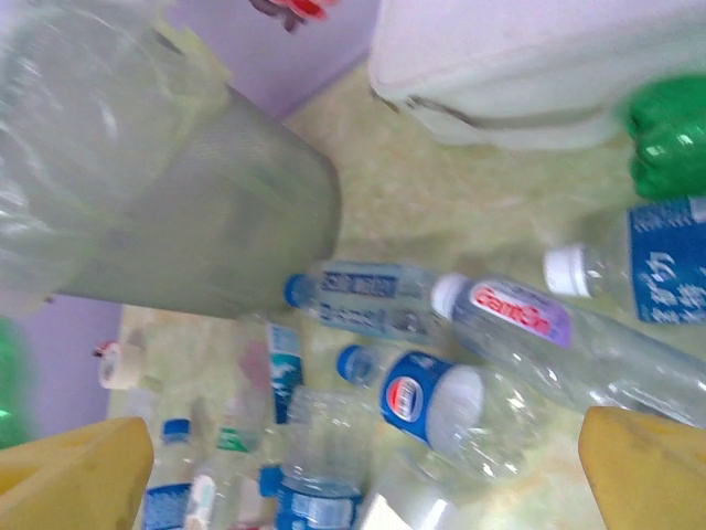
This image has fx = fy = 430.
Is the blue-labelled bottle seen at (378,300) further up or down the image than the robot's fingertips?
up

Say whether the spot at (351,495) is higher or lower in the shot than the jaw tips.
lower

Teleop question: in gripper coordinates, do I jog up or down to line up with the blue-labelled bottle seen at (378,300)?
down

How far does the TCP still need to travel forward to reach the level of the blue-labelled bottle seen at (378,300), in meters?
about 0.200 meters

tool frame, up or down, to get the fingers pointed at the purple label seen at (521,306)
down

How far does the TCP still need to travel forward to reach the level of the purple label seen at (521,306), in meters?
about 0.144 meters

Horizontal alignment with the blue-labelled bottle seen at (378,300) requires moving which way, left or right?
right

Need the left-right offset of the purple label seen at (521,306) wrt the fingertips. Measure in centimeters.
right by 9.3 centimeters

